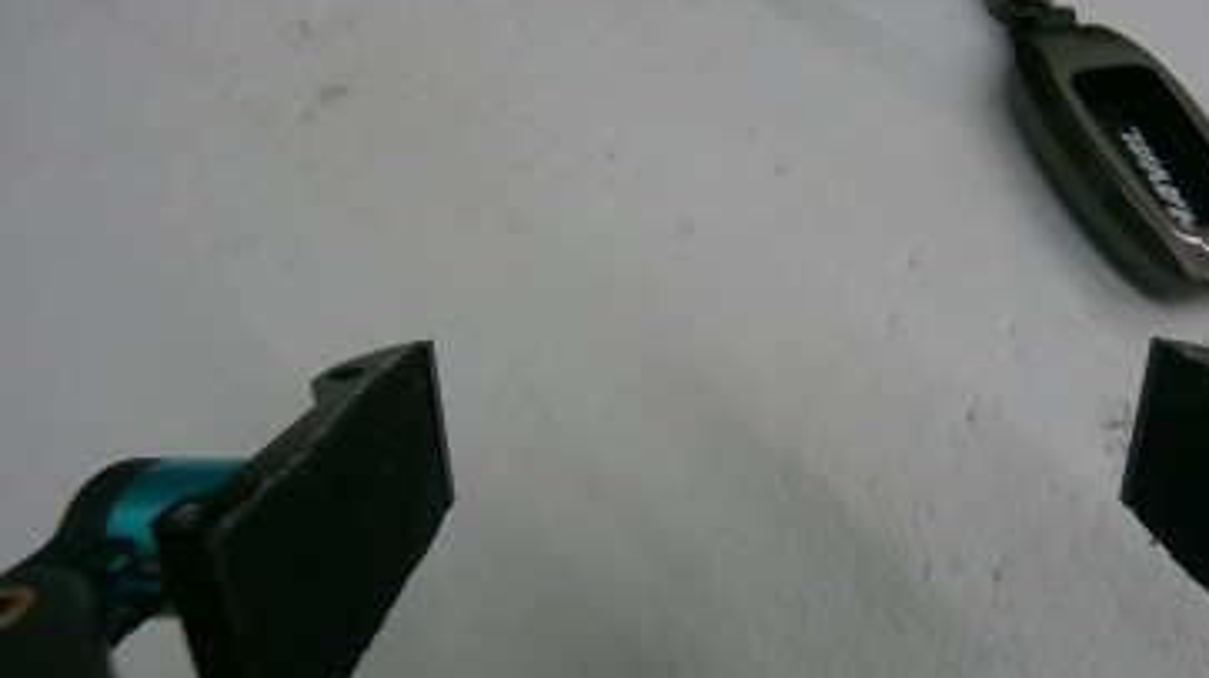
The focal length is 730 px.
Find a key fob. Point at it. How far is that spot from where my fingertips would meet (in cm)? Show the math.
Where the fingertips would meet: at (764, 382), depth: about 11.2 cm
Key fob: at (1127, 145), depth: about 18.6 cm
Forward = object depth - fingertip depth = 18.6 - 11.2 = 7.4 cm
Right of the fingertips: about 9.9 cm
Down from the fingertips: about -5.7 cm
Total distance = sqrt(forward^2 + right^2 + down^2) = sqrt(7.4^2 + 9.9^2 + (-5.7)^2) = 13.6 cm
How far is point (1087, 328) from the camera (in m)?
0.167
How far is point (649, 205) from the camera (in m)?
0.183
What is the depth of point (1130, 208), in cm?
16.7
